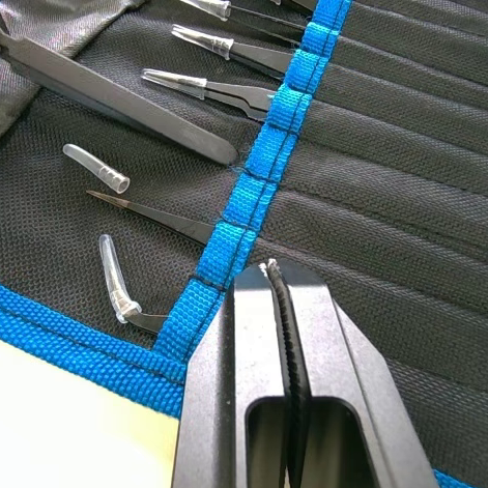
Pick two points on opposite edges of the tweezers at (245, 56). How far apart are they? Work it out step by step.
Real size ≈ 3.9 cm
Opposite edges: (188, 42), (287, 66)
Apparent size = √((287 - 188)² + (66 - 42)²) = 102 px
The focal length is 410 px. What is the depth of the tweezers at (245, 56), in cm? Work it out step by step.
Distance from the camera = focal length · real size / apparent size = 410 · 3.9 / 102 = 15.7 cm
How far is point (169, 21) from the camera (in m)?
0.162
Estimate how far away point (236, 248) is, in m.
0.114
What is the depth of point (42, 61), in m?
0.123
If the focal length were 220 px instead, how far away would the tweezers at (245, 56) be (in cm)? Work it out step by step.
Distance from the camera = focal length · real size / apparent size = 220 · 3.9 / 102 = 8.4 cm
